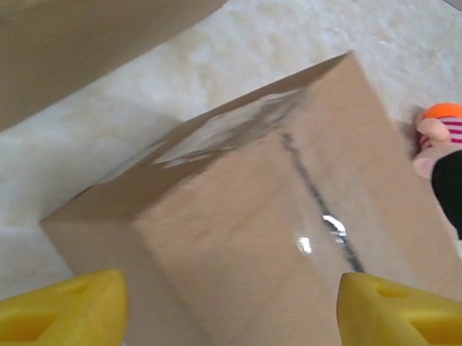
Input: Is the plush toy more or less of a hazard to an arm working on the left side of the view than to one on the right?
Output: less
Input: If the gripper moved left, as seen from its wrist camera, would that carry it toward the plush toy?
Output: no
